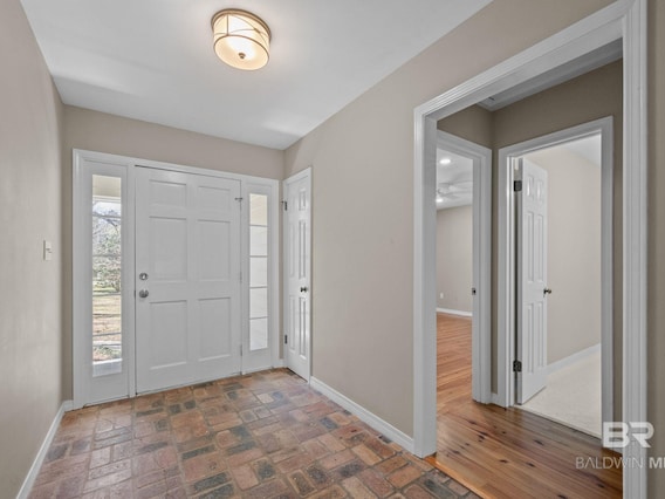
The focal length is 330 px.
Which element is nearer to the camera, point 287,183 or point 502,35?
point 502,35

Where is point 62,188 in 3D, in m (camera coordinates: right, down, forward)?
(-2.22, -0.51, 2.78)

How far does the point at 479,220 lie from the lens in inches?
111

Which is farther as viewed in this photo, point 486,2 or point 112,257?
point 112,257

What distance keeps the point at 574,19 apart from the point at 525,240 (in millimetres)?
1865

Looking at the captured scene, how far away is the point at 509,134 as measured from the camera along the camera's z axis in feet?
8.98

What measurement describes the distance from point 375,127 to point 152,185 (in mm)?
2184

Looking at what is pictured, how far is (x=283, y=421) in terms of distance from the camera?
2544 millimetres

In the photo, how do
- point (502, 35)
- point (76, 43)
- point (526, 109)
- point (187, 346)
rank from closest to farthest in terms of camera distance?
point (502, 35)
point (76, 43)
point (526, 109)
point (187, 346)

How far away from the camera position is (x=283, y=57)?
84.8 inches

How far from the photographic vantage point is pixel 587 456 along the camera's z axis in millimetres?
2019

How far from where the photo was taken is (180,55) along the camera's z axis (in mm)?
2150

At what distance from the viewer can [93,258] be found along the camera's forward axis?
2.94 m

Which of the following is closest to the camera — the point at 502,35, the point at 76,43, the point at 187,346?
the point at 502,35

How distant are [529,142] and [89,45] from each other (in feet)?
10.4

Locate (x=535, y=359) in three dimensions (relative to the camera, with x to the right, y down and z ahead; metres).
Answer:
(1.87, 1.01, 2.91)

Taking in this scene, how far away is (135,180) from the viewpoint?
3.09 m

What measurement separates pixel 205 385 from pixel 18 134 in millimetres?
2527

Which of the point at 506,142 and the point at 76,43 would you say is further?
the point at 506,142

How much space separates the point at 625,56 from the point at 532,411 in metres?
2.57

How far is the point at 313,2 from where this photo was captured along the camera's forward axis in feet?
5.55

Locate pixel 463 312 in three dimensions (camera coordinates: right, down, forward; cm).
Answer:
(307, 147, 751)

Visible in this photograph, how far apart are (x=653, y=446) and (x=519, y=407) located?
5.89ft
